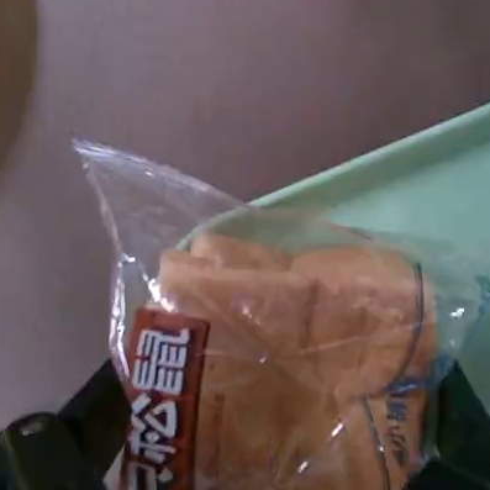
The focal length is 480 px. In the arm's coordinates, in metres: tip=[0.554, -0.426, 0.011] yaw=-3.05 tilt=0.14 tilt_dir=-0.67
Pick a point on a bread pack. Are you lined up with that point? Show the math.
Bread pack: at (286, 356)
Going straight down, the gripper lands at: (287, 355)
Gap right in the image ~ 0.007 m
Gap up in the image ~ 0.013 m
Image right, in the arm's axes = (cos(yaw), sin(yaw)) = (cos(-3.05), sin(-3.05)) = (-0.996, -0.091)
Image up, in the arm's axes = (-sin(yaw), cos(yaw)) = (0.091, -0.996)
Move = gap right * image right + gap up * image up = 0.007 * (-0.996, -0.091) + 0.013 * (0.091, -0.996) = (-0.006, -0.014) m
Goal = tip + move = (0.554, -0.426) + (-0.006, -0.014) = (0.548, -0.440) m
Length of the move = sqrt((-0.006)**2 + (-0.014)**2) = 0.015 m
Lined up (within 0.02 m)? 0.015 < 0.02, so yes
